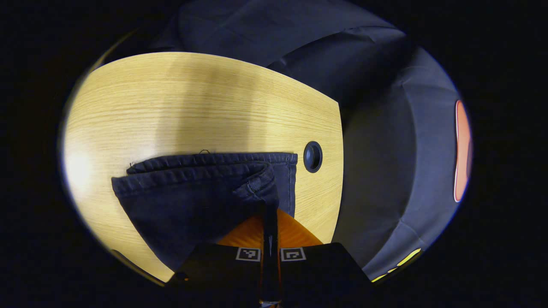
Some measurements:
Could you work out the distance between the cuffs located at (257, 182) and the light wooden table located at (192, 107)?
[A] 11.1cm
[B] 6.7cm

[A] 11.1cm

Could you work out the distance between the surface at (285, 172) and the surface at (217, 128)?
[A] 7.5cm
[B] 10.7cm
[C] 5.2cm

[B] 10.7cm

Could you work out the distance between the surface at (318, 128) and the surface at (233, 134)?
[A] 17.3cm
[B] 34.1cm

[A] 17.3cm

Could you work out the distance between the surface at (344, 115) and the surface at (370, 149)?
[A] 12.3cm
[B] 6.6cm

[A] 12.3cm

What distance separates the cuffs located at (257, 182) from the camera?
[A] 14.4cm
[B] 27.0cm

[A] 14.4cm

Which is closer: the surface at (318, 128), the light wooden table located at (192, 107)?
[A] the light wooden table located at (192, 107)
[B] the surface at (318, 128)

[A] the light wooden table located at (192, 107)

